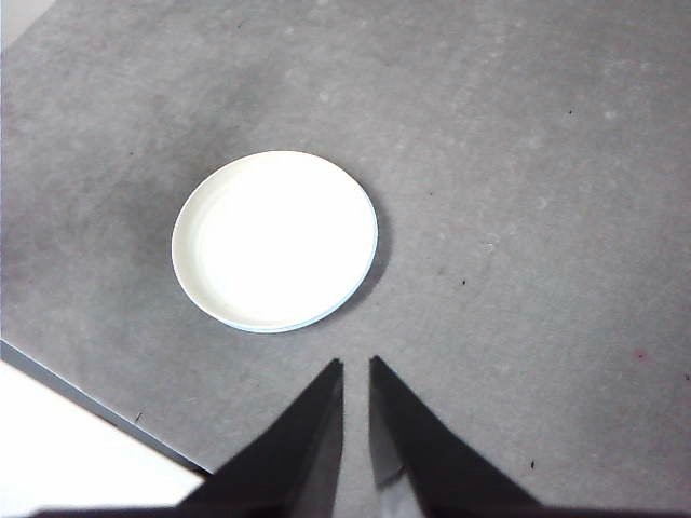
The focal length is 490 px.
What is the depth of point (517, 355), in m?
0.431
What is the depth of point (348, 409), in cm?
43.0
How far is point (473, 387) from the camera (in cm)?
42.4
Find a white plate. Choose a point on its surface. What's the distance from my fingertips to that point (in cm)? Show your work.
Where the fingertips would meet: at (358, 374), depth ≈ 12.3 cm
White plate: at (274, 234), depth ≈ 50.8 cm
Forward = object depth - fingertip depth = 50.8 - 12.3 = 38.5 cm
Right of the fingertips ≈ -8.4 cm
Down from the fingertips ≈ -5.4 cm
Distance = √(forward² + right² + down²) = √(38.5² + (-8.4)² + (-5.4)²) = 39.8 cm
